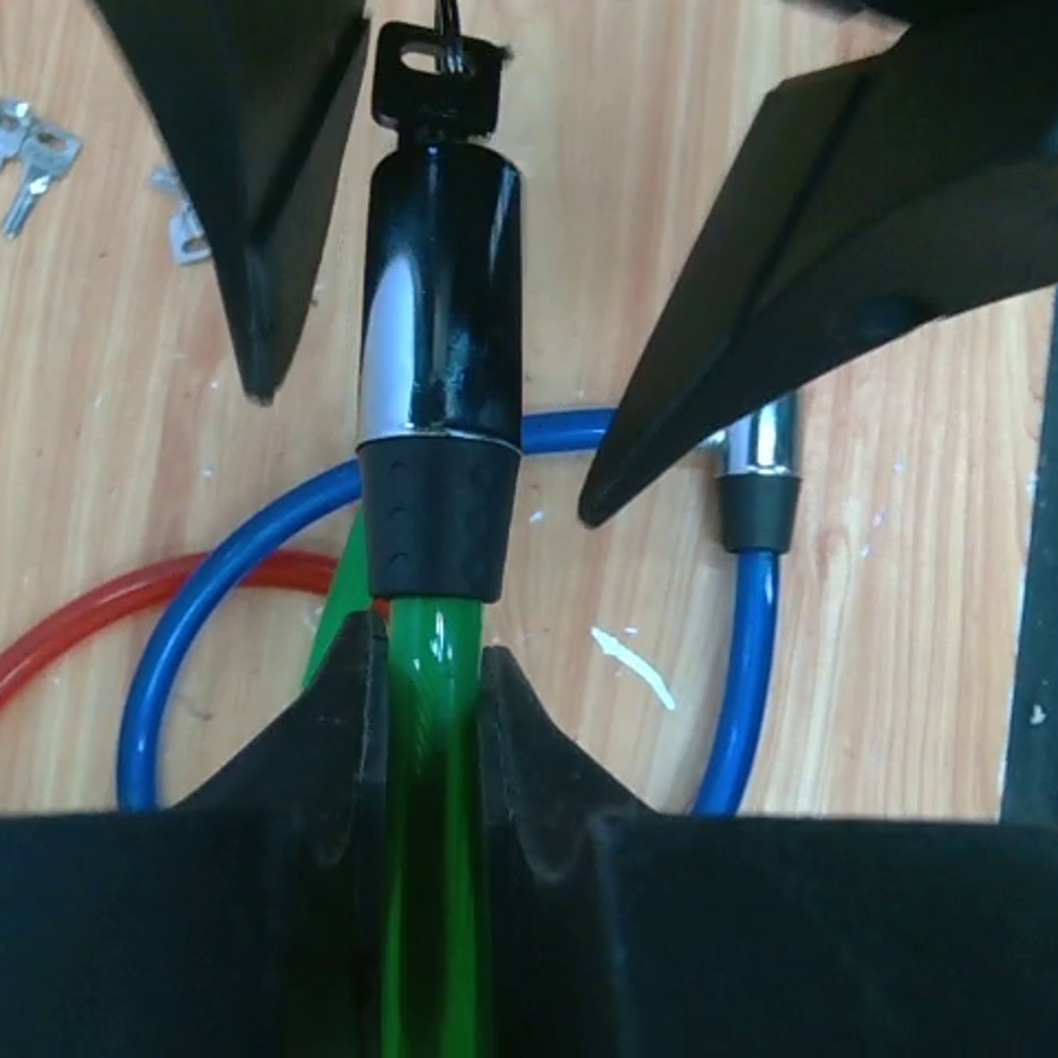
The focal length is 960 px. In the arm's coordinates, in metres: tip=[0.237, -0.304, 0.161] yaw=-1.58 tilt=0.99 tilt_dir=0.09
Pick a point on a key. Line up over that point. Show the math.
Key: at (9, 120)
Spot straight below the gripper: (520, 651)
Error right in the image: about -0.178 m
Error up in the image: about 0.177 m
Image right, in the arm's axes = (cos(yaw), sin(yaw)) = (cos(-1.58), sin(-1.58)) = (-0.009, -1.000)
Image up, in the arm's axes = (-sin(yaw), cos(yaw)) = (1.000, -0.009)
Move = error right * image right + error up * image up = -0.178 * (-0.009, -1.000) + 0.177 * (1.000, -0.009) = (0.179, 0.176) m
Target = tip + move = (0.237, -0.304) + (0.179, 0.176) = (0.416, -0.128) m
Distance to move = sqrt(0.179^2 + 0.176^2) = 0.251 m
Lined up already (within 0.02 m)? 0.251 >= 0.02, so no
